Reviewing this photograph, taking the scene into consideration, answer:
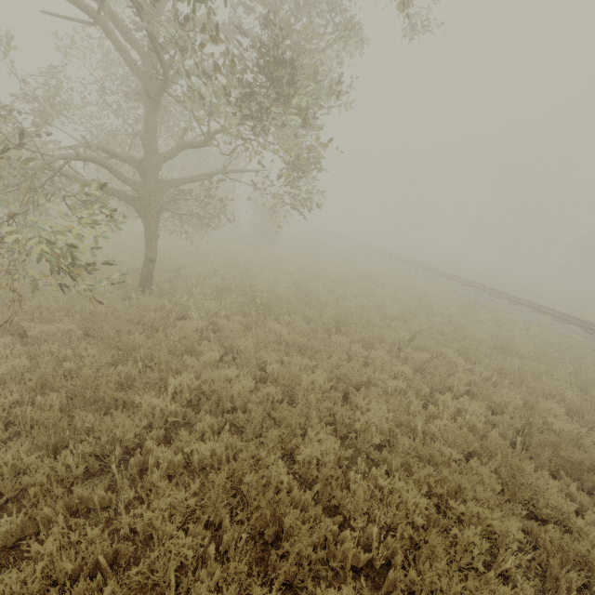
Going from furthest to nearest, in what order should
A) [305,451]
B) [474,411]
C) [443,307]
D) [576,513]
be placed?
[443,307]
[474,411]
[576,513]
[305,451]

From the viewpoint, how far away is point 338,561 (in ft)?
11.1

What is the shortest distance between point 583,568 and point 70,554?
5928 millimetres

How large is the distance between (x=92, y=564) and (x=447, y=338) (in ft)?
33.5

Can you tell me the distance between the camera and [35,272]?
8.69 metres

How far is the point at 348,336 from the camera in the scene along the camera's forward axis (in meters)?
9.27

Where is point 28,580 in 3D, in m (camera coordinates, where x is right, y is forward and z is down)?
(-2.25, 2.48, 2.36)

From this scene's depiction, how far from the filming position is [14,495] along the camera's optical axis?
3.46 m

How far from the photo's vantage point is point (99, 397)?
179 inches

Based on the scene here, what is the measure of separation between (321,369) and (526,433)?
4.62m

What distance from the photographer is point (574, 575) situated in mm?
3461

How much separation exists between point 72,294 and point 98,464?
5870 millimetres

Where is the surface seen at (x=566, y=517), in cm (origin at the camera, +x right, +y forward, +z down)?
(401, 444, 328)

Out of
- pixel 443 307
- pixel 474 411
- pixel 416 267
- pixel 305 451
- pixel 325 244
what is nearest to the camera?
pixel 305 451

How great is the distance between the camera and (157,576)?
118 inches

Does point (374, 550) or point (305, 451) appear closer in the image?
point (374, 550)

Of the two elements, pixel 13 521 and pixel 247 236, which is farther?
pixel 247 236

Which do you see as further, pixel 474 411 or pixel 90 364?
pixel 474 411

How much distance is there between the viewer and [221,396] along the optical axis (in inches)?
198
